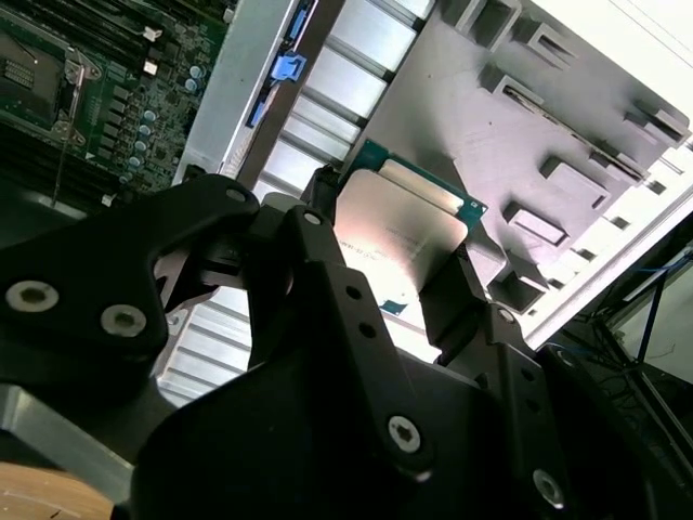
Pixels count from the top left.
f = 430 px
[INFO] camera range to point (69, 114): 0.311 meters
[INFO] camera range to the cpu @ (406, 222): 0.152 meters
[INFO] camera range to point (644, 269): 1.149 meters
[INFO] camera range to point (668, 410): 1.074 meters
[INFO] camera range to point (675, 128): 0.303 meters
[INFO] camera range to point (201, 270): 0.110 meters
